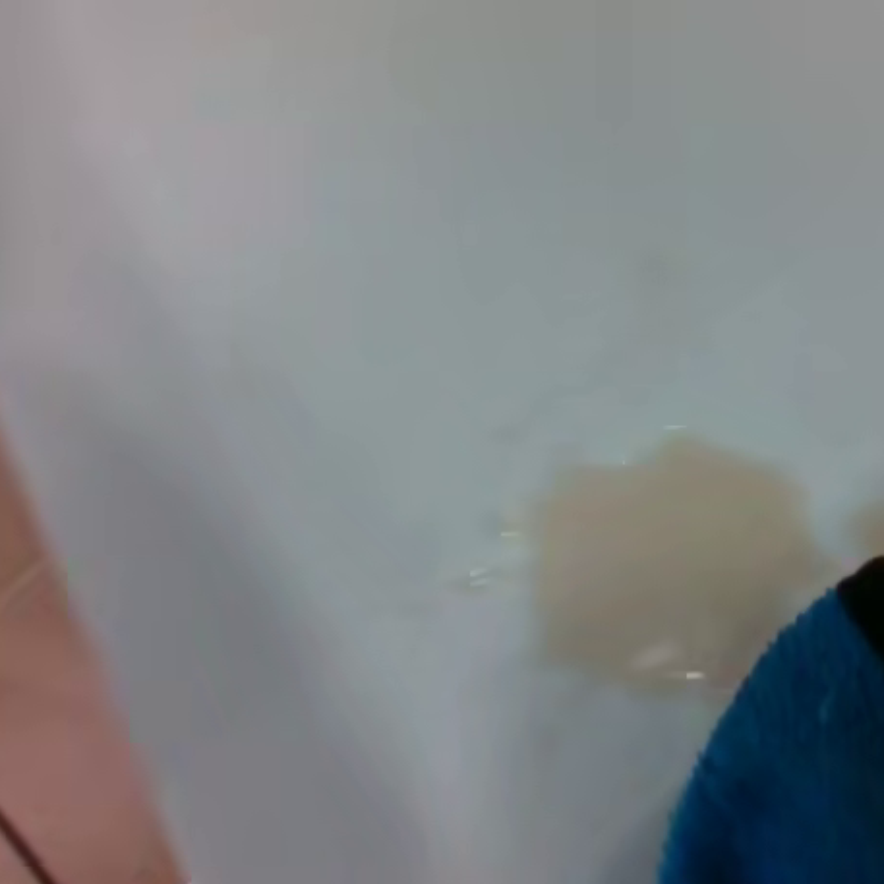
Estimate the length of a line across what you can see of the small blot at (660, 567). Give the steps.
Real span ≈ 5.2 cm
Edges: (574, 665), (754, 462)
Span in the image = √((754 - 574)² + (665 - 462)²) = 271 px
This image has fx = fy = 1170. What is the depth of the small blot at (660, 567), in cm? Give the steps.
Distance from the camera = focal length × real span / span in the image = 1170 × 5.2 / 271 = 22.5 cm
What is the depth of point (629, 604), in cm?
21.7
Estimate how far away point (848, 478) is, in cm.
19.8
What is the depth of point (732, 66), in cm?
21.4
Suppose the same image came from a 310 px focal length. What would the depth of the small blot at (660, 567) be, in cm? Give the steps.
Distance from the camera = focal length × real span / span in the image = 310 × 5.2 / 271 = 5.9 cm
